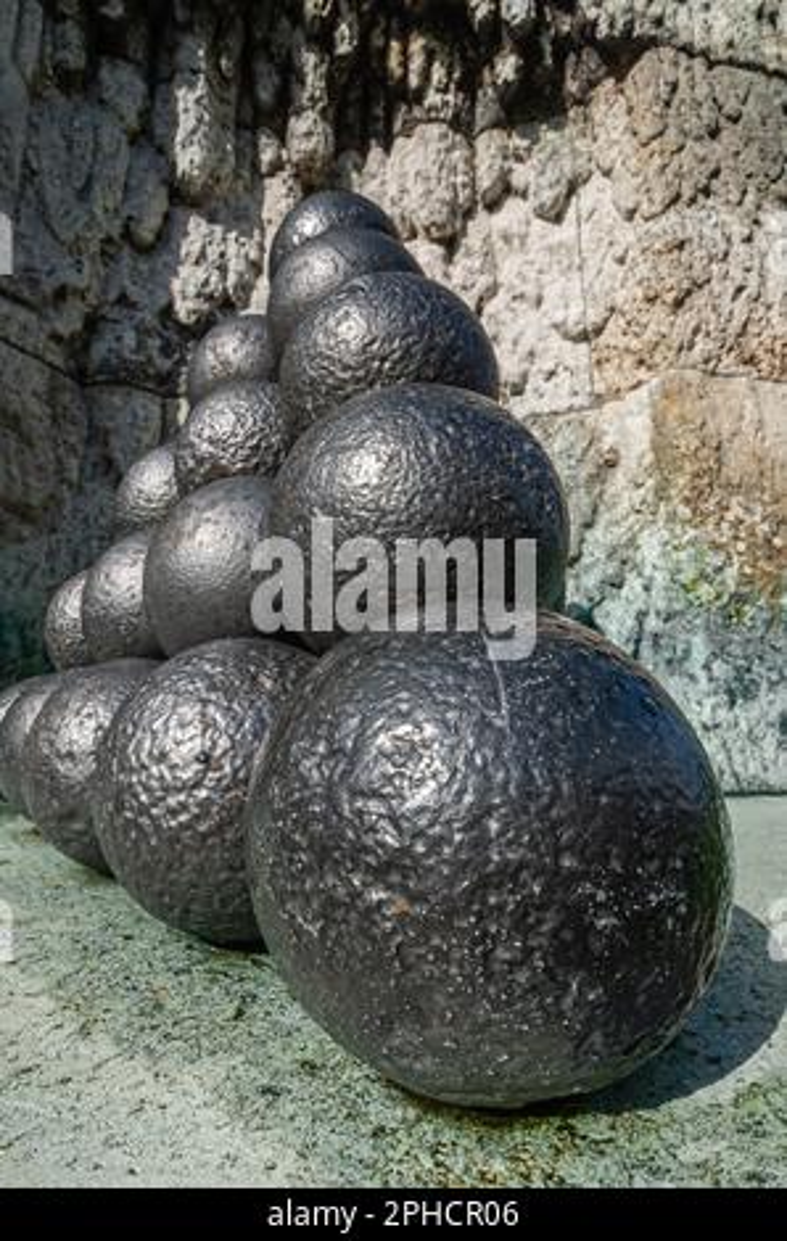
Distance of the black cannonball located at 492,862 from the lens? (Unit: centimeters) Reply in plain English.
The distance from the camera to the black cannonball located at 492,862 is 46.1 cm.
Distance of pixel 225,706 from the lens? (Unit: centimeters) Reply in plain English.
The distance from the camera to pixel 225,706 is 62.4 cm.
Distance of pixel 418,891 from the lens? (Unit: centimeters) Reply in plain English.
The distance from the camera to pixel 418,891 is 46.6 cm.
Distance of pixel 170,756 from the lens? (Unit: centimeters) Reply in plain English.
The distance from the camera to pixel 170,756 is 61.5 cm.
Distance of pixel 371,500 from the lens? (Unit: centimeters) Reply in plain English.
The distance from the camera to pixel 371,500 is 60.1 cm.
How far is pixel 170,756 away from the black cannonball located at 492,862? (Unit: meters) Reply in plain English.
Between pixel 170,756 and the black cannonball located at 492,862, the distance is 0.219 m.
